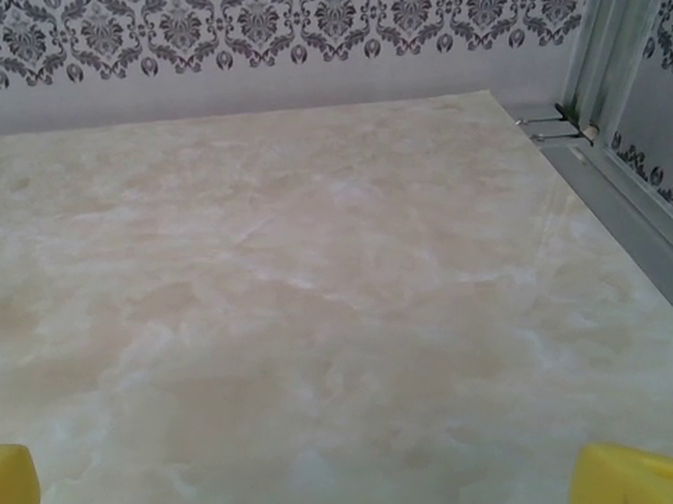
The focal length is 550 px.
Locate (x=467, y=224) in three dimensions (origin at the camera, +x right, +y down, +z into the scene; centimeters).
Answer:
(7.7, -1.6, 33.1)

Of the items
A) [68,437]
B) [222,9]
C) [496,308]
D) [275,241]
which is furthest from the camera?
[222,9]

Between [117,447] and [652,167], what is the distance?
40.7 centimetres

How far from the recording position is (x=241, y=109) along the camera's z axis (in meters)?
0.450

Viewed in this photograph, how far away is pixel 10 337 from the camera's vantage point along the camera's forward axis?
0.843 feet

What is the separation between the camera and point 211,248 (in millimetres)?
312

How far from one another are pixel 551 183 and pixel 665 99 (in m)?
0.124

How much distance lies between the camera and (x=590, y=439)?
8.77 inches

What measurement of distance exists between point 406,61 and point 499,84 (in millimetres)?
83

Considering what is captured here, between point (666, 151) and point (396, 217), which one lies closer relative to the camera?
point (396, 217)

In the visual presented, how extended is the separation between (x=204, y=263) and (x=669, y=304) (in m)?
0.242

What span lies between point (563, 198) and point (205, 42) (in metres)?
0.282

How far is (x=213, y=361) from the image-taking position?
0.249 m

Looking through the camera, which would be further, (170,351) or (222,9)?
(222,9)

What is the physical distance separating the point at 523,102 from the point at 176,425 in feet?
1.283

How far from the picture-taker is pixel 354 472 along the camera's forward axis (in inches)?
8.23

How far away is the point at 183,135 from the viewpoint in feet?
1.356

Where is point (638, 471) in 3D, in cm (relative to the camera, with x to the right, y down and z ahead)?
(4.3, 3.2, 8.0)

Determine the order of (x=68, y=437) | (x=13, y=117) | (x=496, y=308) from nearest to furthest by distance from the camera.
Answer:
(x=68, y=437) → (x=496, y=308) → (x=13, y=117)

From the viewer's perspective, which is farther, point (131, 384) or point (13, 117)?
point (13, 117)

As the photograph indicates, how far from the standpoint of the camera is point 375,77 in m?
0.453

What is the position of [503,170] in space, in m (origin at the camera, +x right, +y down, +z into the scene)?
(0.112, -0.055, 0.378)

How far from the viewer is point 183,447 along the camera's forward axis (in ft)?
0.705
